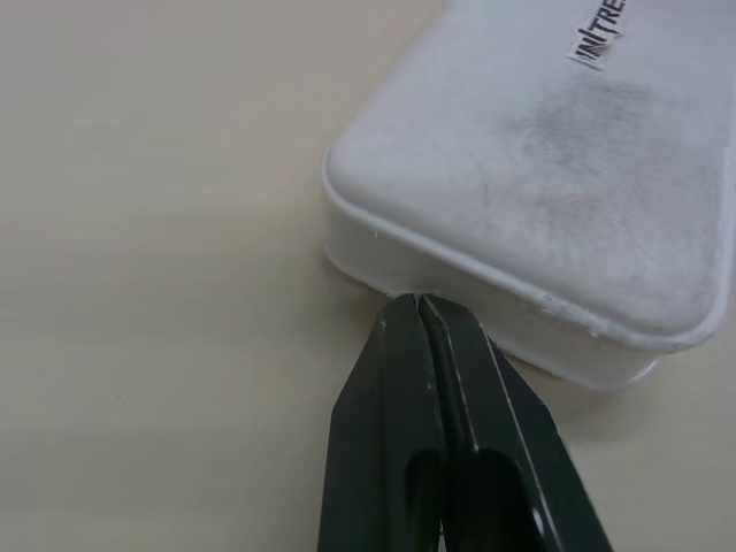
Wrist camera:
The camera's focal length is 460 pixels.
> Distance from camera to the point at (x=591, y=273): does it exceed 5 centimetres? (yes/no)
yes
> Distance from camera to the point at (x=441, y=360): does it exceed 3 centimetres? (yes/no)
yes
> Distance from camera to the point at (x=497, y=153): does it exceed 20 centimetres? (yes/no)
no
